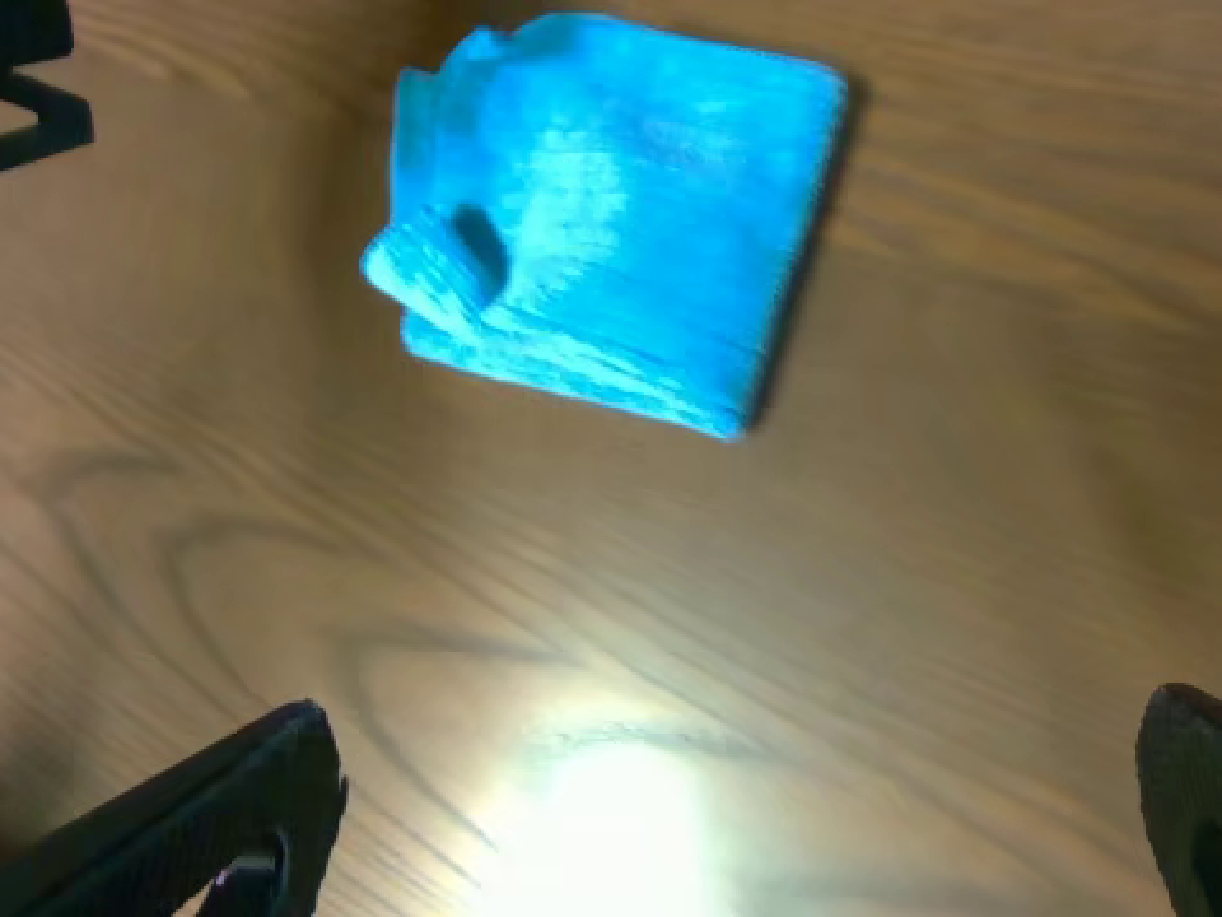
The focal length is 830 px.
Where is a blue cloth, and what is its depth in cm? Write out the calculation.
Pixel: (614, 143)
Edge pixels: (393, 152), (795, 257)
Size in the image = sqrt((795 - 393)^2 + (257 - 152)^2) = 415 px
Physical size ≈ 15.7 cm
Depth = focal length * physical size / size in the image = 830 * 15.7 / 415 = 31.4 cm
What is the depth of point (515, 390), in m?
0.34
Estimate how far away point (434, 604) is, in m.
0.33
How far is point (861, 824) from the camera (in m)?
0.27
